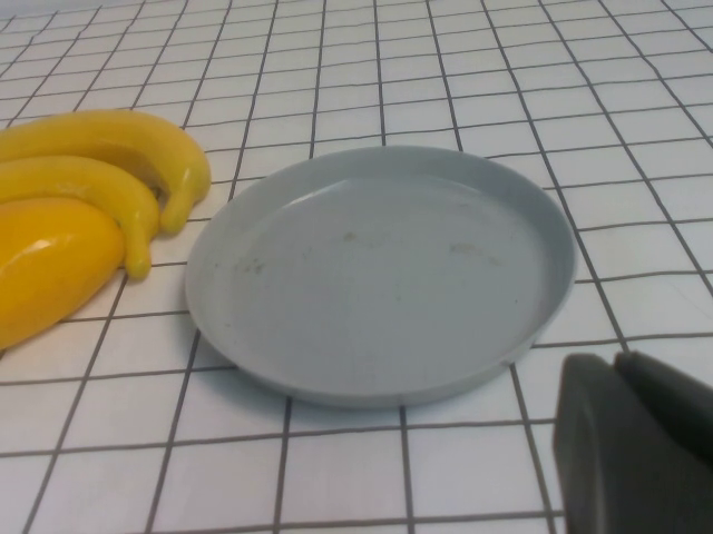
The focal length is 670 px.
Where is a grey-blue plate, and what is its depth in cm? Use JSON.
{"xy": [384, 273], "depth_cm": 35.1}
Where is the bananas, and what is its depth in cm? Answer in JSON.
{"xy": [101, 140], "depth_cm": 43.8}
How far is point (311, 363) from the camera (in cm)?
31.0
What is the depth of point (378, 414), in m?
0.285
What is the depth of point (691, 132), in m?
0.420
